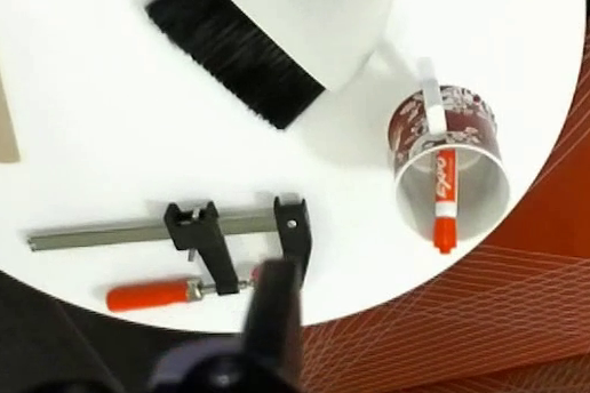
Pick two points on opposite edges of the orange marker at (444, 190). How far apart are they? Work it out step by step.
Physical size ≈ 7.4 cm
Endpoints: (444, 149), (444, 253)
Apparent size = 253 - 149 = 104 px
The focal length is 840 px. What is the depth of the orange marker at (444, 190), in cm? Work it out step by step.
Depth = focal length * physical size / apparent size = 840 * 7.4 / 104 = 59.8 cm
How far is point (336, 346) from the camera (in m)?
1.271
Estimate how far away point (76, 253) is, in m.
0.766
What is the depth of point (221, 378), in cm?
11.3
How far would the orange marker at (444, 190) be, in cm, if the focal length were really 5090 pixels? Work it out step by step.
Depth = focal length * physical size / apparent size = 5090 * 7.4 / 104 = 362.2 cm
